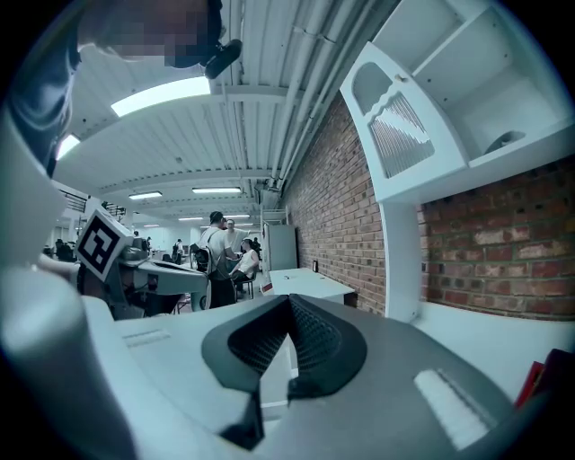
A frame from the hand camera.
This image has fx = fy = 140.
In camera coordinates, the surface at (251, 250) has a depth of 279.7 centimetres.
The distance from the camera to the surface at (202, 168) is 261.5 centimetres.
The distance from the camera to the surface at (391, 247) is 39.8 centimetres.
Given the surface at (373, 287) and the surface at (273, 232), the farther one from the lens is the surface at (273, 232).
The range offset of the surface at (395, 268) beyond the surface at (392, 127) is 8.1 centimetres.
